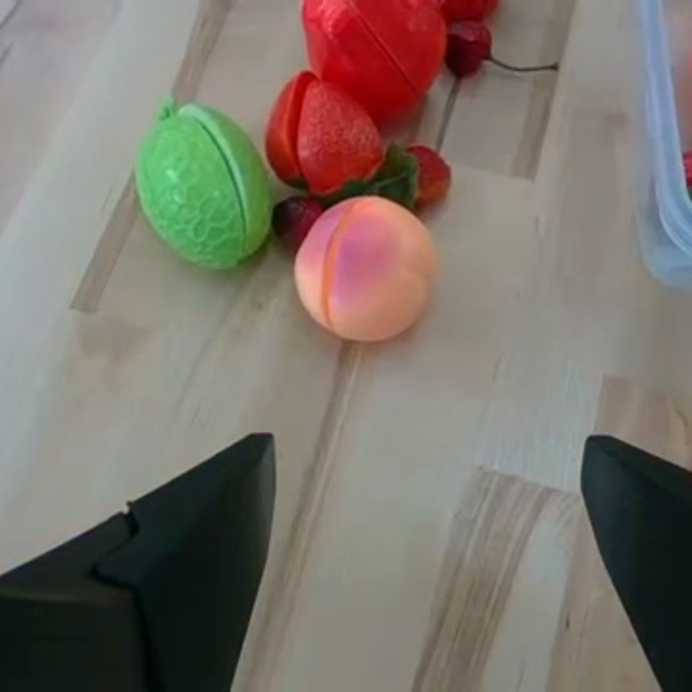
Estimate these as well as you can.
Which way would a fan aimed from the toy strawberry located at column 323, row 141 at the green fruit located at column 204, row 183 push the air, right or left as seen by the camera?

left

Were the wrist camera rolled upside down about its lens axis, would the green fruit located at column 204, row 183 show up to the right or left of the toy strawberry located at column 323, row 141?

right

After mirroring the image top-to-bottom, which would appear higher, the toy strawberry located at column 323, row 141 or the peach?

the peach

